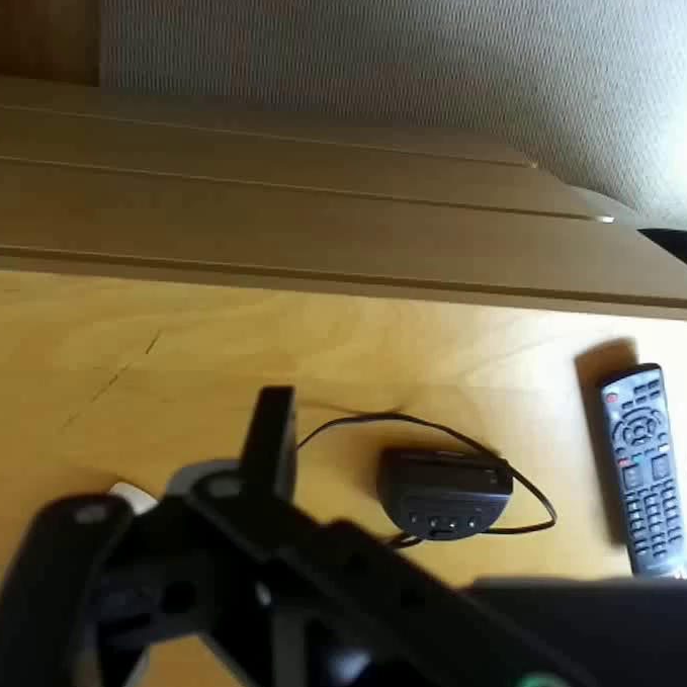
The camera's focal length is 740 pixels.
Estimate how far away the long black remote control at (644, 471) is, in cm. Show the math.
Physical size: about 4.6 cm
Edge pixels: (616, 476), (675, 466)
Apparent size = sqrt((675 - 616)^2 + (476 - 466)^2) = 60 px
Depth = focal length * physical size / apparent size = 740 * 4.6 / 60 = 56.7 cm
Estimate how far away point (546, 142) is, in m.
1.269
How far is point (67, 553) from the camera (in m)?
0.098
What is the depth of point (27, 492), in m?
0.534
